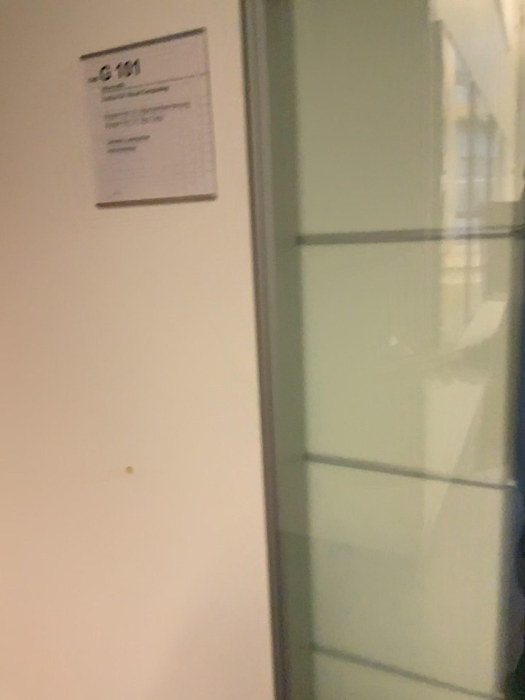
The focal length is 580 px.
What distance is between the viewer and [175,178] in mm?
837

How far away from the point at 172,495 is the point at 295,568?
234 mm

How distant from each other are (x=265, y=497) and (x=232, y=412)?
136 millimetres

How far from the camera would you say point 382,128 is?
2.64ft

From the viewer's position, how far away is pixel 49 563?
113cm

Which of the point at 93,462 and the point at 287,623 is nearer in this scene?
the point at 287,623

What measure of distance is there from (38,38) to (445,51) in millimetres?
608

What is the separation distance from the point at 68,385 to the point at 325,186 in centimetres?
55

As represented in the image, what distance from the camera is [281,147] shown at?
0.85 m

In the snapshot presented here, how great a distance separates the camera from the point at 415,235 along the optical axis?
0.82m

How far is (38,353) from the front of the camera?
103cm

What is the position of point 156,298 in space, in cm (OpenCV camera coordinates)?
(-16, -7, 90)

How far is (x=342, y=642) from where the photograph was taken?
1.01m

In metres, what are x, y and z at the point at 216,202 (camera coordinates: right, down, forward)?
(-0.06, -0.20, 0.82)

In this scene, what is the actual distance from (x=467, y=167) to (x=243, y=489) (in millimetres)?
561

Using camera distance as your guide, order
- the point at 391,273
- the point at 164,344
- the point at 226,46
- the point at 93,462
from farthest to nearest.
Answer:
the point at 93,462 → the point at 164,344 → the point at 391,273 → the point at 226,46

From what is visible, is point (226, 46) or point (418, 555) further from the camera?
point (418, 555)

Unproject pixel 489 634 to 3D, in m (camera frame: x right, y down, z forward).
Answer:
(0.34, 0.44, 0.88)

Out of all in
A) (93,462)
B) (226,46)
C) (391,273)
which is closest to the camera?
(226,46)

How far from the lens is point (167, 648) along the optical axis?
1039mm

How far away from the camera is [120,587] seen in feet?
3.48

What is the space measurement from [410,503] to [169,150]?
64cm
